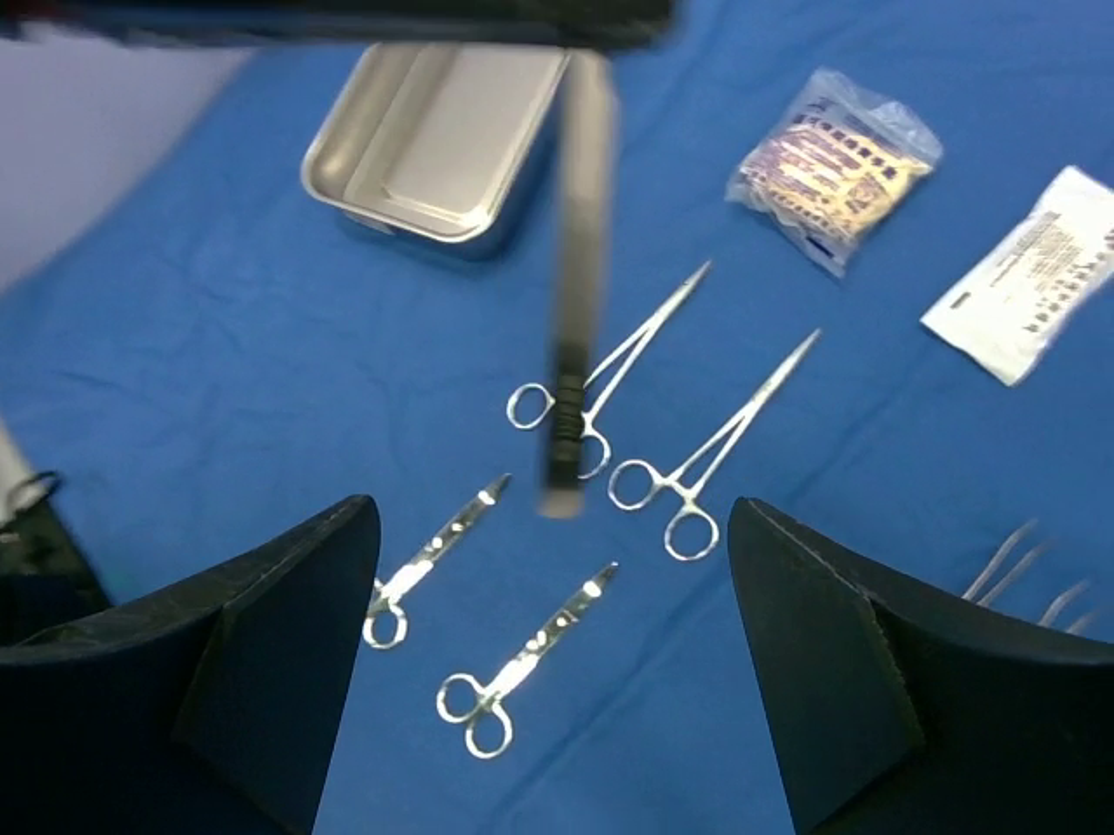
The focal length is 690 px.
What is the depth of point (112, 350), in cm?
54.5
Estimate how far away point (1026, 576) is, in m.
0.35
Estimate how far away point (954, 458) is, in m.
0.37
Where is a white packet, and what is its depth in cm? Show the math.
Pixel: (1006, 308)
Opposite edges: (1003, 243), (1073, 310)
Size in pixels = sqrt((1073 - 1003)**2 + (310 - 243)**2) = 97 px
True size ~ 5.2 cm
Depth = focal length * true size / size in pixels = 690 * 5.2 / 97 = 37.0 cm
